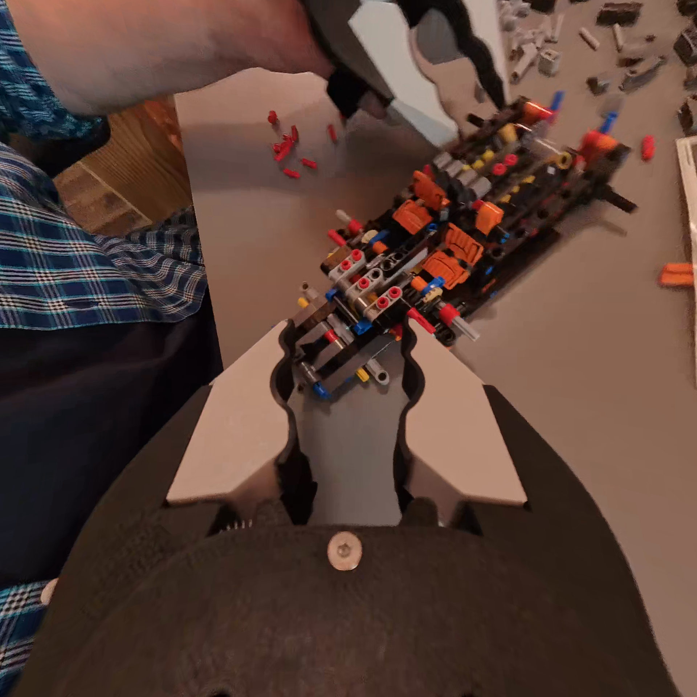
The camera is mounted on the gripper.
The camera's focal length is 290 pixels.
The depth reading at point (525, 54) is 0.215 m.
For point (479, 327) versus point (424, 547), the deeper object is point (479, 327).
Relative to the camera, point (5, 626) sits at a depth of 0.118 m.
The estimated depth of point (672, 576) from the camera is 0.118 m.
